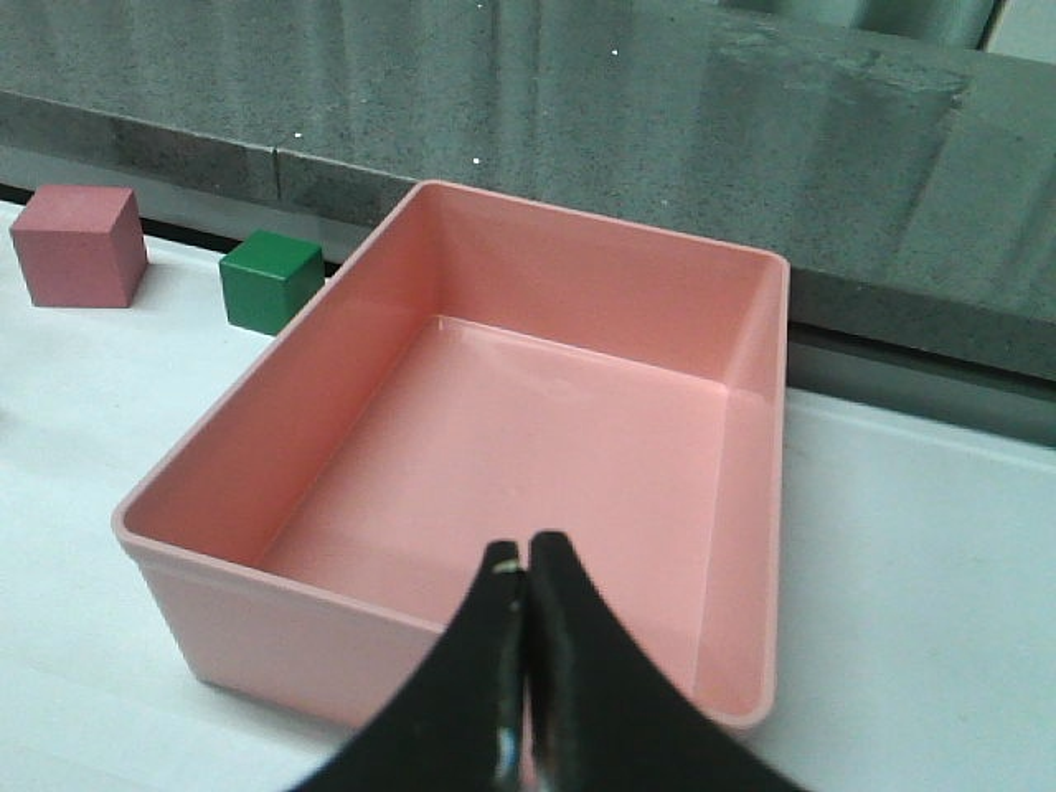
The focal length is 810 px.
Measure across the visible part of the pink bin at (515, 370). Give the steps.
Actual size ≈ 25.5 cm
Edges: (176, 446), (780, 467)
Size in the image = √((780 − 176)² + (467 − 446)²) = 604 px
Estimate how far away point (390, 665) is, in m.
0.30
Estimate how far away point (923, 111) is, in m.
0.78
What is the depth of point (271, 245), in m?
0.55
